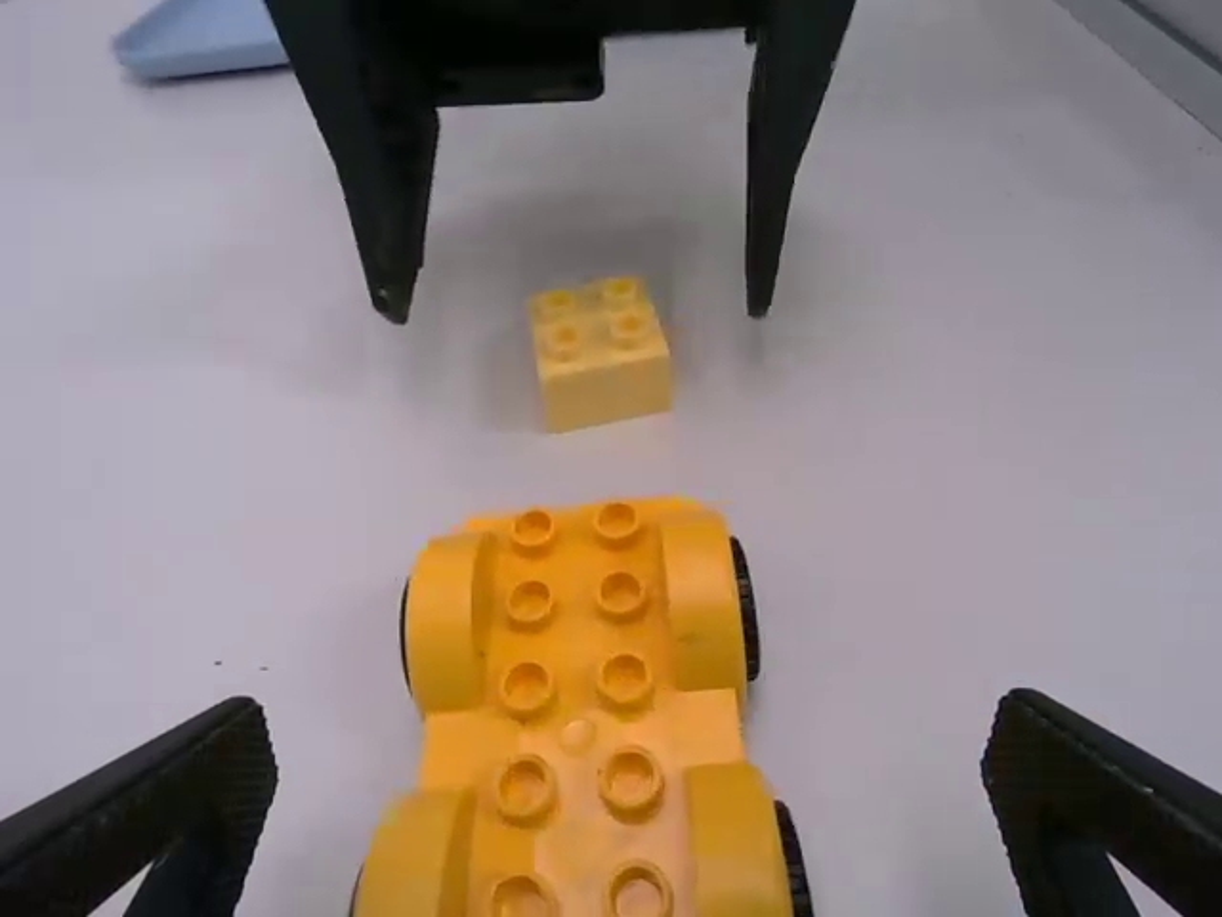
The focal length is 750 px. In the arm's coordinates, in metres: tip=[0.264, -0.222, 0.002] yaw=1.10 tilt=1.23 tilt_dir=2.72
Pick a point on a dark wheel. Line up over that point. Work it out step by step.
Dark wheel: pixel (795, 845)
Where the gripper would land: (652, 797)
Gap right in the image: about 0.019 m
Gap up in the image: about -0.007 m
Image right, in the arm's axes = (cos(yaw), sin(yaw)) = (cos(1.10), sin(1.10)) = (0.454, 0.891)
Image up, in the arm's axes = (-sin(yaw), cos(yaw)) = (-0.891, 0.454)
Move = gap right * image right + gap up * image up = 0.019 * (0.454, 0.891) + (-0.007) * (-0.891, 0.454) = (0.015, 0.014) m
Target = tip + move = (0.264, -0.222) + (0.015, 0.014) = (0.279, -0.208) m
Distance to move = sqrt(0.015^2 + 0.014^2) = 0.021 m
Lined up to begin with (within 0.02 m)? 0.021 >= 0.02, so no
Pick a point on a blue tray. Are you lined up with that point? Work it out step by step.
Blue tray: pixel (210, 48)
Where the gripper would land: (652, 797)
Gap right in the image: about -0.216 m
Gap up in the image: about 0.381 m
Image right, in the arm's axes = (cos(yaw), sin(yaw)) = (cos(1.10), sin(1.10)) = (0.454, 0.891)
Image up, in the arm's axes = (-sin(yaw), cos(yaw)) = (-0.891, 0.454)
Move = gap right * image right + gap up * image up = -0.216 * (0.454, 0.891) + 0.381 * (-0.891, 0.454) = (-0.438, -0.019) m
Target = tip + move = (0.264, -0.222) + (-0.438, -0.019) = (-0.174, -0.241) m
Distance to move = sqrt((-0.438)^2 + (-0.019)^2) = 0.438 m
Lined up (within 0.02 m)? 0.438 >= 0.02, so no
